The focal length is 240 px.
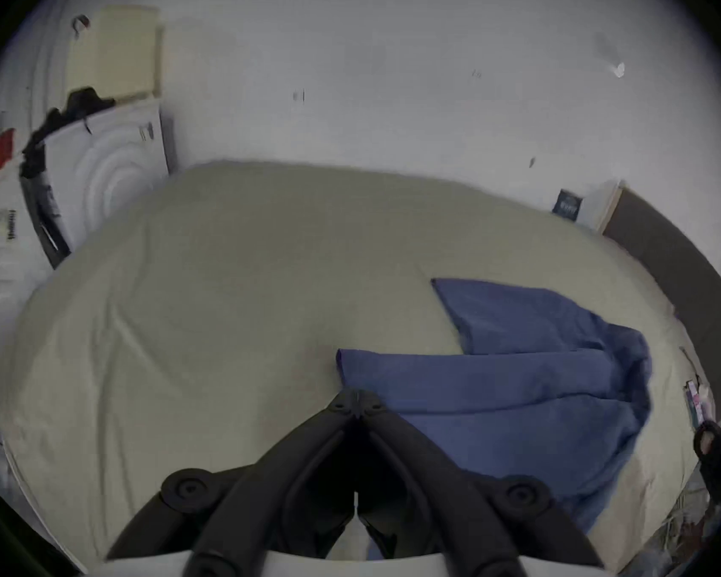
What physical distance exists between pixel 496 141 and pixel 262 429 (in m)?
1.084

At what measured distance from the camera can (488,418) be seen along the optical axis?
0.174 m

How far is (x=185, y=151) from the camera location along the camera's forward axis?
80.1 centimetres

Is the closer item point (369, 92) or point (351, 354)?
point (351, 354)

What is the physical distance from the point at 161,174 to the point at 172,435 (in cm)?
106.2

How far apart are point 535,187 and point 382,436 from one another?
1.178 m

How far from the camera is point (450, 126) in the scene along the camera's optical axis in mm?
727

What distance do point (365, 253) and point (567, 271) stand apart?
485 mm

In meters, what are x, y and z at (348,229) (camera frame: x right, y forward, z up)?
(-0.022, 0.422, 0.105)

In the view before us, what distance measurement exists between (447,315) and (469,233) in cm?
27.4

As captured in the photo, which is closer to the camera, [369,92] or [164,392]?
[164,392]

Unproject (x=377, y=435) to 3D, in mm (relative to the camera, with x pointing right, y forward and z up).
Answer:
(6, 72, -50)

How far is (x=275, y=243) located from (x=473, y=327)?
31.2 cm

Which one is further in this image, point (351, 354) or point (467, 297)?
point (467, 297)

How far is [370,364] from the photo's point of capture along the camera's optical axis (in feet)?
0.738

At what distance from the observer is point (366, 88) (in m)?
0.664

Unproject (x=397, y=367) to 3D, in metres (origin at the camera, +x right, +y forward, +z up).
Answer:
(0.035, 0.224, -0.077)

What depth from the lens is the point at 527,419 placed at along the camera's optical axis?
167 mm

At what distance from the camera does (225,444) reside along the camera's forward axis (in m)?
0.155

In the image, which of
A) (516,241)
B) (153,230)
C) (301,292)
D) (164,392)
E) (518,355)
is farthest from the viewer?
(516,241)

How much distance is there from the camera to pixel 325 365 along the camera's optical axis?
22.5 centimetres

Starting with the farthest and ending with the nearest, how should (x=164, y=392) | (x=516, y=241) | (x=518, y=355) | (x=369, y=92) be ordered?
(x=369, y=92)
(x=516, y=241)
(x=518, y=355)
(x=164, y=392)

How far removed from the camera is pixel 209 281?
11.36 inches
